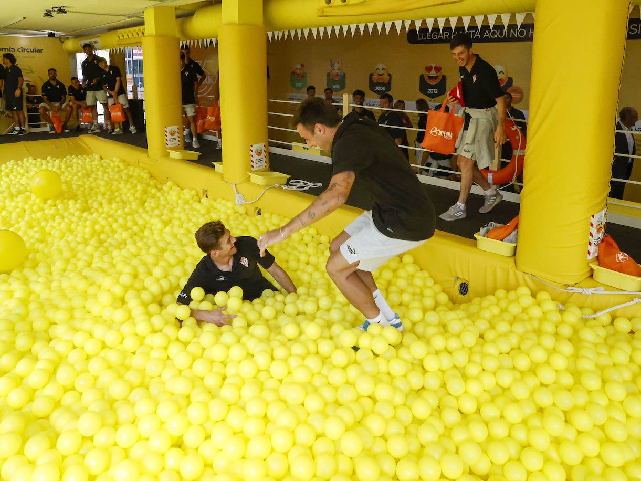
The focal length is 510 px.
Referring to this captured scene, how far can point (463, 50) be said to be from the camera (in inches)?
158

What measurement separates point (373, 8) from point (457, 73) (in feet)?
11.7

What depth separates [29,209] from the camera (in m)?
5.57

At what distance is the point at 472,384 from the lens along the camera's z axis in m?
2.56

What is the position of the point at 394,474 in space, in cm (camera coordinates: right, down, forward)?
(31, 97, 212)

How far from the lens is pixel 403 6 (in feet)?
14.1

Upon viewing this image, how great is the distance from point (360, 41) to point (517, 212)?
5.69 metres

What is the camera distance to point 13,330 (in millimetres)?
3115

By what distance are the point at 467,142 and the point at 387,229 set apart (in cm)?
187

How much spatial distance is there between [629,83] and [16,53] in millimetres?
13081

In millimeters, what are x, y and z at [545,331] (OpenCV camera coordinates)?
(1338, 542, 3019)

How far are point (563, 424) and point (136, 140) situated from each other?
8.86m

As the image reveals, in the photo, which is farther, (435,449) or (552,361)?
(552,361)

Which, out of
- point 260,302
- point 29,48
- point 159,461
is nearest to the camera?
point 159,461

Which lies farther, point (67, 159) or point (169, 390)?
point (67, 159)

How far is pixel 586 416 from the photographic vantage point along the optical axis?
2.31 meters

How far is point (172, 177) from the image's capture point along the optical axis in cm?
708

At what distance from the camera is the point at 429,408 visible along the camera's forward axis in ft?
7.91

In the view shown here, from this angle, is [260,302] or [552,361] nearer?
[552,361]

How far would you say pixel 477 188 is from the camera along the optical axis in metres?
5.39

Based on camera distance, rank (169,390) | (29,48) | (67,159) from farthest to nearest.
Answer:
(29,48), (67,159), (169,390)

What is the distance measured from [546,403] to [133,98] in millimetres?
13018

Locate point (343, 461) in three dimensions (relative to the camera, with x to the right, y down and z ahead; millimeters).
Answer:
(96, 910, 2113)
